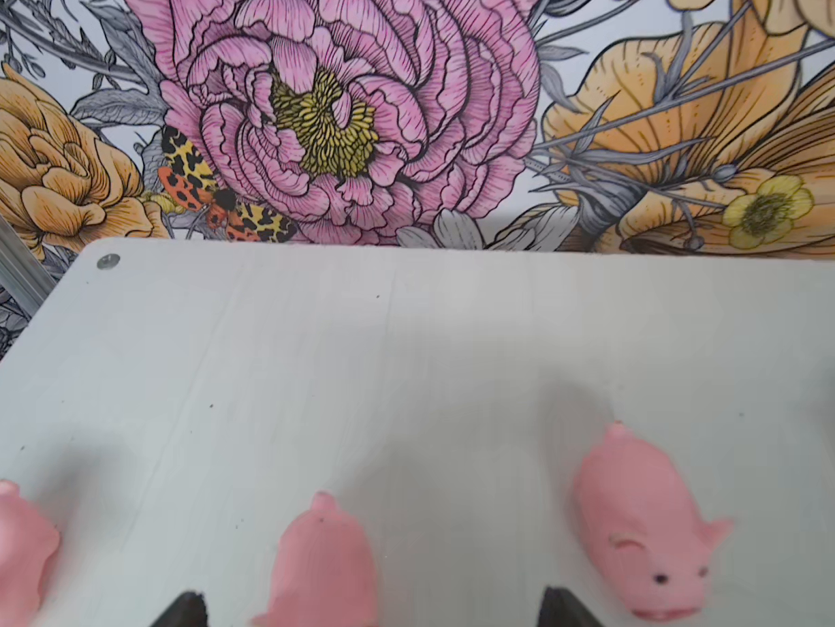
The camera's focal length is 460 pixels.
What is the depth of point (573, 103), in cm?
35.2
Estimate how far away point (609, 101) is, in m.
0.344
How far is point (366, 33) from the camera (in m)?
0.349
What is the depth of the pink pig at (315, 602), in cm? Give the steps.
Real size ~ 2.9 cm
Endpoints: (268, 602), (378, 602)
Size in pixels = 378 - 268 = 110 px
Depth = focal length * real size / size in pixels = 460 * 2.9 / 110 = 12.1 cm
